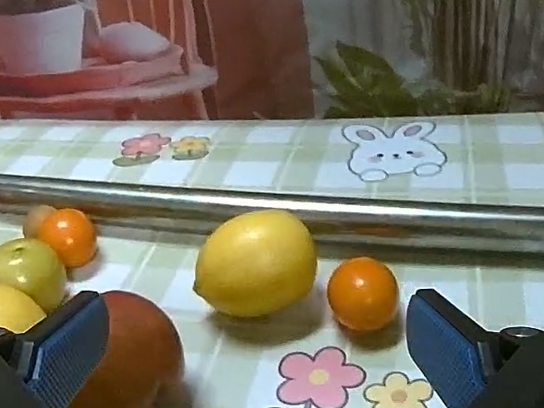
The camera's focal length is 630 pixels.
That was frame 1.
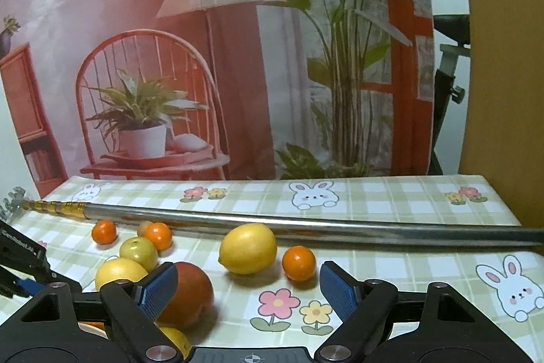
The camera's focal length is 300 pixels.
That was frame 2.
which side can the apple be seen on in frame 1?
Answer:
left
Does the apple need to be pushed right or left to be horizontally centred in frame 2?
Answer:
right
